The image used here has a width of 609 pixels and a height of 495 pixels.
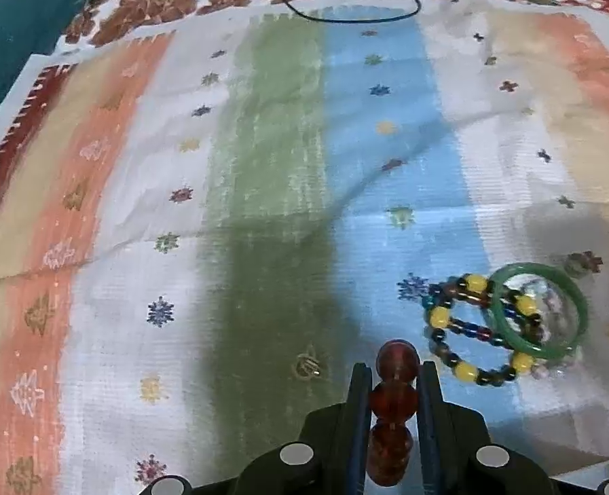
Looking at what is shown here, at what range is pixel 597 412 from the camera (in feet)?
0.678

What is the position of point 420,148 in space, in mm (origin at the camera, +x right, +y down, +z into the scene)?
(100, -89, 352)

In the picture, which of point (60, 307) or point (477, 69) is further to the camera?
point (477, 69)

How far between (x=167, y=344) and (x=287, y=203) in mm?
146

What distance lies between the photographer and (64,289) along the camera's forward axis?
322 millimetres

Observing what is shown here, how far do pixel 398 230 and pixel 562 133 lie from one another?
0.687ft

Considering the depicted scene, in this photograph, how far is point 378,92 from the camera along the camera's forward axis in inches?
16.12

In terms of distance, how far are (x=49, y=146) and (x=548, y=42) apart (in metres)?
0.671

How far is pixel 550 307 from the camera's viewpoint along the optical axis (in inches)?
9.96

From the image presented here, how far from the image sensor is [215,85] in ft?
1.481

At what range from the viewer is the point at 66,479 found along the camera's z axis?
9.08 inches

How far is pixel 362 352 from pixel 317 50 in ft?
1.212

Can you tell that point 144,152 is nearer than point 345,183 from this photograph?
No

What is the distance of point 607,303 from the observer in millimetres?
245

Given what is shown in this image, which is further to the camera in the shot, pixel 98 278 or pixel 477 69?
pixel 477 69

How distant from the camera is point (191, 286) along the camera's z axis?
0.307m

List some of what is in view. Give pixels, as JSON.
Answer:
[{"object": "multicoloured bead bracelet", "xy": [471, 328]}, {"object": "red bead bracelet", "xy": [394, 411]}, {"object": "green bangle", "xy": [540, 310]}]

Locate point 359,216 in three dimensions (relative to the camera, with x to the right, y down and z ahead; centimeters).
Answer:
(4.2, -2.4, 32.1)
